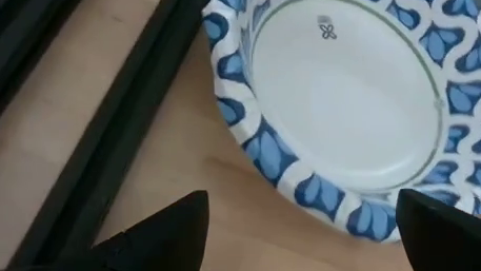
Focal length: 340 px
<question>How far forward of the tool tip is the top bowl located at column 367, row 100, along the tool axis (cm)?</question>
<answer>11.1 centimetres</answer>
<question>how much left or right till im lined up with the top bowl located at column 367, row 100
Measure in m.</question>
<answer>0.053 metres right</answer>
